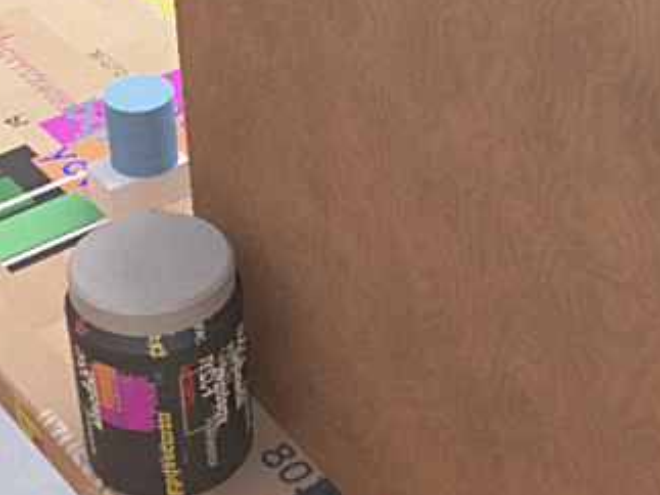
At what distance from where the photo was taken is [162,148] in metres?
0.87

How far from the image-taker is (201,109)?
2.299 feet

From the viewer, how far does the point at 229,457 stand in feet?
2.35

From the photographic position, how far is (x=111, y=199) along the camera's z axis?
34.39 inches

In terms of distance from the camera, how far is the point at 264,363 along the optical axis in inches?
29.22

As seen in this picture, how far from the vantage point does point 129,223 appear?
2.294 ft

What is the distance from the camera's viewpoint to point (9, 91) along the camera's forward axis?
995mm

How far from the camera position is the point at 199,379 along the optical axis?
0.68 metres
